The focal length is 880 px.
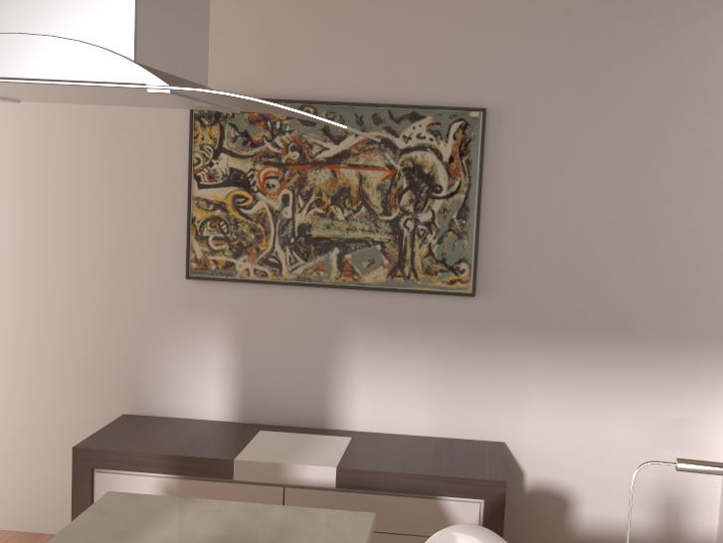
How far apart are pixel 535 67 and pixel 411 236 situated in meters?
0.88

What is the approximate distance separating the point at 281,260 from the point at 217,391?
67 centimetres

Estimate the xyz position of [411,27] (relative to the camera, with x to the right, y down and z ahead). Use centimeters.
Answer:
(21, -103, 371)

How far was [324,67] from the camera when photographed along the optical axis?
3778 mm

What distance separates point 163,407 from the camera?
403 cm

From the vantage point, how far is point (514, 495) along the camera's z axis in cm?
385

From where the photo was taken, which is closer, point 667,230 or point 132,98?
point 132,98

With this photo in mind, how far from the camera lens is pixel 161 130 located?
390 cm

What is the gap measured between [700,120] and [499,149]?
84 centimetres

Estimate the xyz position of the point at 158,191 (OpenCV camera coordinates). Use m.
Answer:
(-0.89, -0.35, 3.93)

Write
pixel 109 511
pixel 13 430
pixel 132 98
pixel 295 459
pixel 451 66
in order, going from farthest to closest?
pixel 13 430
pixel 451 66
pixel 295 459
pixel 109 511
pixel 132 98

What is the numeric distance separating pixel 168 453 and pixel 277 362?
667mm

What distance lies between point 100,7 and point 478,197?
2882 millimetres

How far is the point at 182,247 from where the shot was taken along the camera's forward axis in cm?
394

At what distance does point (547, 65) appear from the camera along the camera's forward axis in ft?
12.0

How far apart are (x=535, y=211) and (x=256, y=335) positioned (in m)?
1.34

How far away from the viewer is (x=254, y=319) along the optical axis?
393 cm

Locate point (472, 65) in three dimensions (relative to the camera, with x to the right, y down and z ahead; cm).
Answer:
(47, -87, 369)

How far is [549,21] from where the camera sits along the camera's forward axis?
3.63m

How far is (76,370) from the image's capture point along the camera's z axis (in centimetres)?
407

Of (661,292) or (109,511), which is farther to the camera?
(661,292)

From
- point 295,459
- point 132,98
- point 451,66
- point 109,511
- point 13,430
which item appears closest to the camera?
point 132,98
